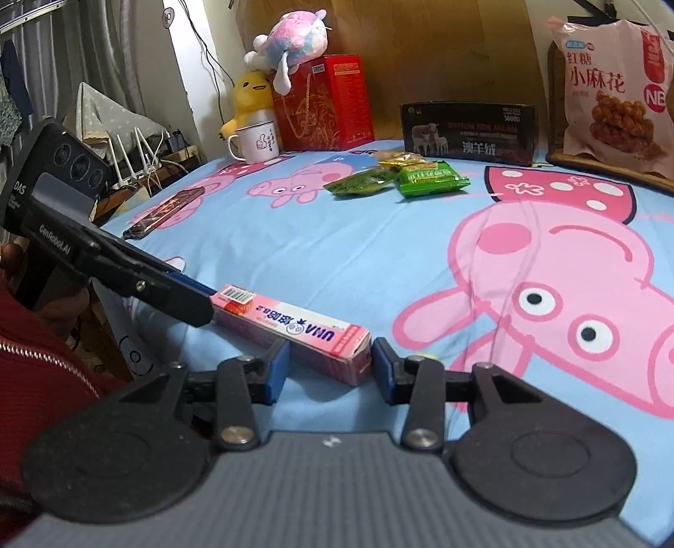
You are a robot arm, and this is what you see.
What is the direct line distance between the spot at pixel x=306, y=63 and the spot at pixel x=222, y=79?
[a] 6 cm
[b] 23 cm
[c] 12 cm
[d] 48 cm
[d] 48 cm

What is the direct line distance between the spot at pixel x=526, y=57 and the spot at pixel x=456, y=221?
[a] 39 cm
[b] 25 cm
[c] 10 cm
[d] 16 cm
[a] 39 cm

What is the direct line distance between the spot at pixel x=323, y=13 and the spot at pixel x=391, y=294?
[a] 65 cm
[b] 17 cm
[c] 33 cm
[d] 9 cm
[a] 65 cm

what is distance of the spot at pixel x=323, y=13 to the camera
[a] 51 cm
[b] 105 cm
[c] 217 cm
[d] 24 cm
[a] 51 cm

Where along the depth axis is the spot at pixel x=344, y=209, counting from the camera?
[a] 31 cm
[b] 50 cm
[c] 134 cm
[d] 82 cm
[a] 31 cm

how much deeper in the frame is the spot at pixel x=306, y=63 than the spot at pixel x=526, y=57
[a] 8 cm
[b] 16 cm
[b] 16 cm

